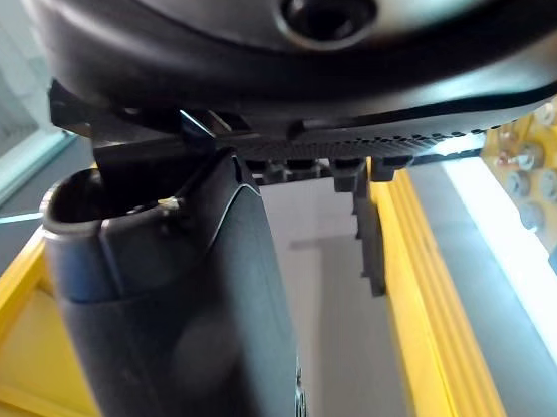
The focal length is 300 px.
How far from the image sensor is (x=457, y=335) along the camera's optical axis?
0.316m

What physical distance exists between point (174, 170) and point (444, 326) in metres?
0.344

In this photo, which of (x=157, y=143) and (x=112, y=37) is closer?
(x=112, y=37)

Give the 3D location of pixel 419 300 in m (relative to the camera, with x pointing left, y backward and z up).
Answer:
(-0.161, -0.339, -0.105)

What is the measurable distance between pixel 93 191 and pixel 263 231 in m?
0.050

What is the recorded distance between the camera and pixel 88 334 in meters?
0.062

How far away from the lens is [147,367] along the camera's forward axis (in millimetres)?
65

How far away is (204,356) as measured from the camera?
2.74 inches

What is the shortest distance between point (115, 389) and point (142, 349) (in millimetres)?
12

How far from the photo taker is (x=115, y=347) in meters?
0.063

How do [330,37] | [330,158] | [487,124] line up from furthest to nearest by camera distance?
[330,158] → [487,124] → [330,37]

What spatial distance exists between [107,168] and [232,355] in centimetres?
5.5

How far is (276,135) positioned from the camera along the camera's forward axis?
79 mm

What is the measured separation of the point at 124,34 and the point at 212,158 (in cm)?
3.2

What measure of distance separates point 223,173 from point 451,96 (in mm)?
53

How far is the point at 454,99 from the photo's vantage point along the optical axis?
61 mm

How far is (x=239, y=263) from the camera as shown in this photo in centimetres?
7.8

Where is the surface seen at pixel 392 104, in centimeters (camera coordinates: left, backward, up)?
(-2.3, -6.0, 2.1)

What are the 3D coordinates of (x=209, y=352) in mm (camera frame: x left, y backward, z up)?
(16, -70, -33)

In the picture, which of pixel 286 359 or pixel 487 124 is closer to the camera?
pixel 487 124

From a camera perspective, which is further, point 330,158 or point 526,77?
point 330,158

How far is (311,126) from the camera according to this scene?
74mm

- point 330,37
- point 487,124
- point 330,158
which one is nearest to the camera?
point 330,37
